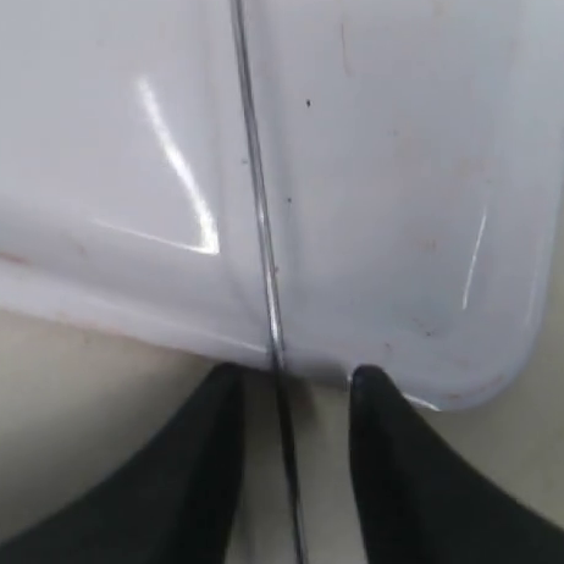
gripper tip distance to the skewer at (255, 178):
0.049 meters.
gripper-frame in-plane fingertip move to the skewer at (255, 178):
Left 0.010 meters / up 0.040 meters.
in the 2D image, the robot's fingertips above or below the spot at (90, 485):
Above.
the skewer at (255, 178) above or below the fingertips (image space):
Above.
